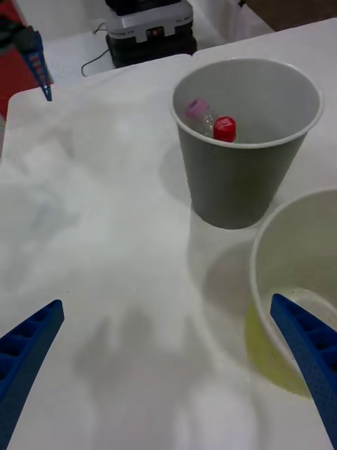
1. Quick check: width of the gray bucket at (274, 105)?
192 mm.
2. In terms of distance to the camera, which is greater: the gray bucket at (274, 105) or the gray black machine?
The gray black machine.
